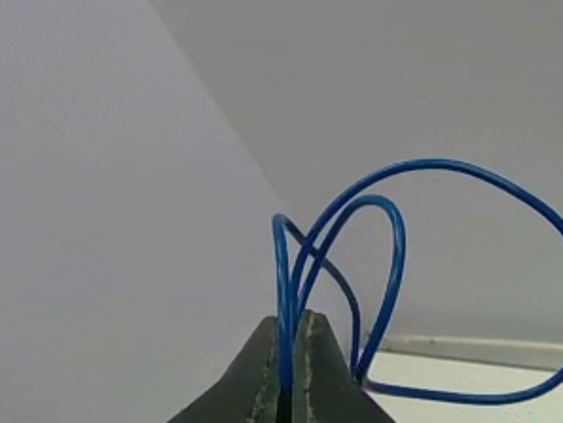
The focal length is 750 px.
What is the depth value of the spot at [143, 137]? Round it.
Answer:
33 inches
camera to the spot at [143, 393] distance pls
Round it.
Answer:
33 inches
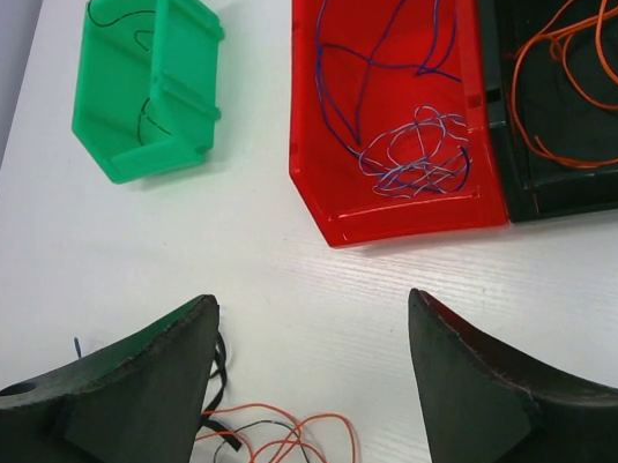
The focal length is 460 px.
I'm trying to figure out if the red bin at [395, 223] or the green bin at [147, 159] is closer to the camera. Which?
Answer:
the red bin
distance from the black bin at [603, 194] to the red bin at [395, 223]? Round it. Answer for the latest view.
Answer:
4 inches
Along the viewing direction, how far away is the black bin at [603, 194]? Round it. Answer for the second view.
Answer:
9 inches
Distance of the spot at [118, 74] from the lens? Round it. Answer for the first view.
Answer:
32 inches
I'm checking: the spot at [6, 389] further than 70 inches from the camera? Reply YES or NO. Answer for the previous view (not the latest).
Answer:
NO
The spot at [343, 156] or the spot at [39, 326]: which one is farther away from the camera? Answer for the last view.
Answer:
the spot at [39, 326]
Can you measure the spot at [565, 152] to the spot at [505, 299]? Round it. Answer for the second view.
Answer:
4 inches
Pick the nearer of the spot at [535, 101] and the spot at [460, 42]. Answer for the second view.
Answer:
the spot at [460, 42]
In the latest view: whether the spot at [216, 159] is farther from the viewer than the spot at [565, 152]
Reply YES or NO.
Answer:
YES
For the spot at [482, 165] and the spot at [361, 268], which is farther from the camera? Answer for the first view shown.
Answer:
the spot at [361, 268]
